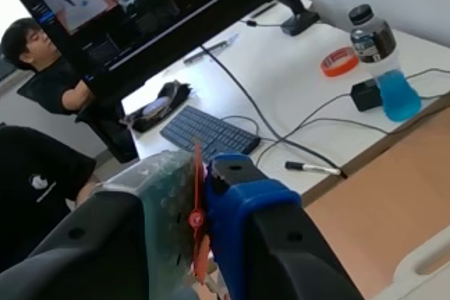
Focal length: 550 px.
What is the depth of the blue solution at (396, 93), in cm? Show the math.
True size ≈ 9.5 cm
Endpoints: (386, 72), (408, 117)
Size in pixels = √((408 - 386)² + (117 - 72)²) = 50 px
Distance from the camera = focal length · true size / size in pixels = 550 · 9.5 / 50 = 104.5 cm
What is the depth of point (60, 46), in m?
1.285
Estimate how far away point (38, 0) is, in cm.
123.7
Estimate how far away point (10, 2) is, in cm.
315.8
